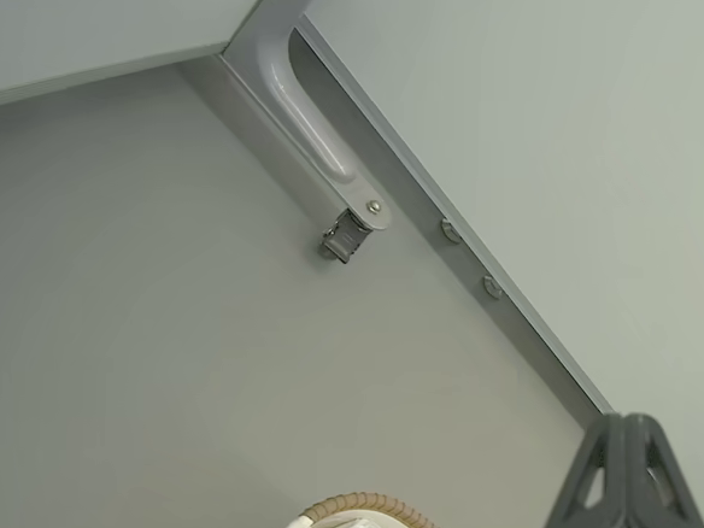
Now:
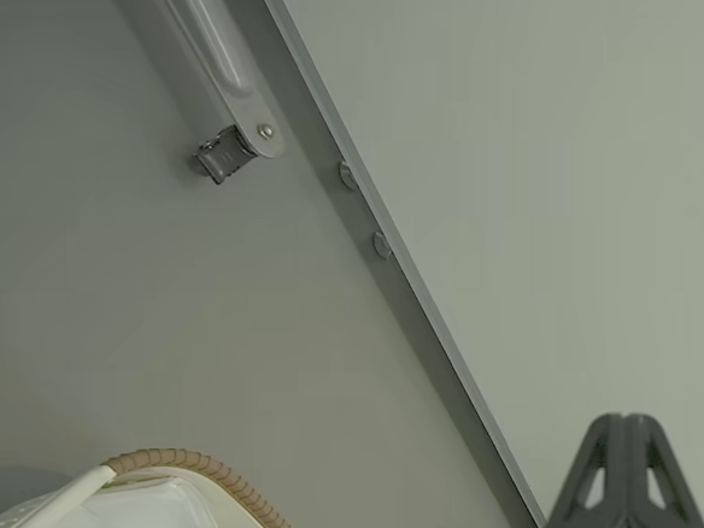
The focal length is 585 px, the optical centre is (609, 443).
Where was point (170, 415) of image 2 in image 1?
[346, 472]
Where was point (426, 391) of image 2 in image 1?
[556, 411]
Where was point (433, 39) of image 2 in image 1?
[498, 80]
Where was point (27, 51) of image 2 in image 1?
[175, 189]
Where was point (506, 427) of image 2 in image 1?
hidden
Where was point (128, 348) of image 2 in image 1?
[302, 421]
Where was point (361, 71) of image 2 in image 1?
[442, 130]
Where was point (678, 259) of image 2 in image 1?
out of view
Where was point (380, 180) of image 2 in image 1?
[478, 224]
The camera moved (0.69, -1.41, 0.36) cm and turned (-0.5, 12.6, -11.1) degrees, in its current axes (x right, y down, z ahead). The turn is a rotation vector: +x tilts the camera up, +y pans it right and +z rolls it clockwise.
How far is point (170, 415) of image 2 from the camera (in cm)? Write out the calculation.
Same point in image 1: (346, 472)
Lens distortion: too large to triangulate
Depth ≈ 51.4 cm
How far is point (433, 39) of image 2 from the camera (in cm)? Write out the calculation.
Same point in image 1: (498, 80)
Lens distortion: too large to triangulate
Depth ≈ 59.1 cm
